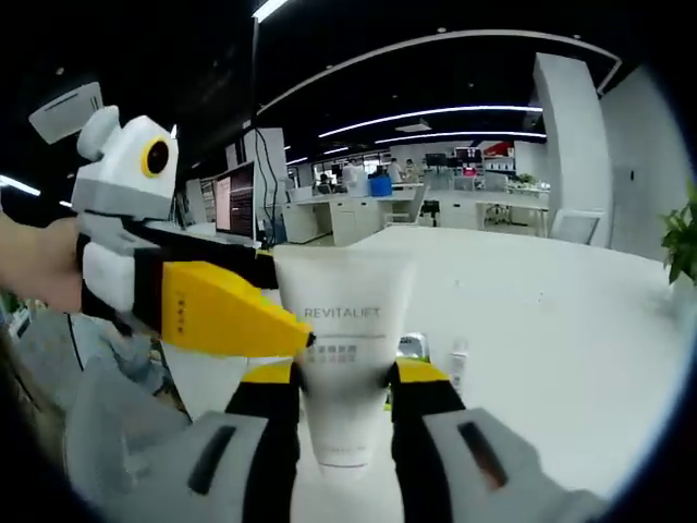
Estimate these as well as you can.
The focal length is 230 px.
Prompt: The white tube at (343, 360) is it farther from camera than pixel (276, 144)?
A: No B: Yes
Response: A

Prompt: Estimate depth: pixel (475, 186).
A: 7.11 m B: 3.82 m
Response: B

Prompt: I'd like the distance from the camera to pixel (444, 142).
A: 19.60 m B: 39.32 m C: 9.77 m D: 4.87 m
Response: D

Prompt: Depth estimate for pixel (207, 303), please.
A: 0.13 m B: 0.02 m C: 0.04 m D: 0.07 m
Response: D

Prompt: Need the farther of pixel (448, 265) and pixel (374, 347) from the camera.
A: pixel (448, 265) B: pixel (374, 347)
Response: A

Prompt: Camera-to-pixel (306, 355) range?
A: 0.09 m B: 0.14 m
Response: A

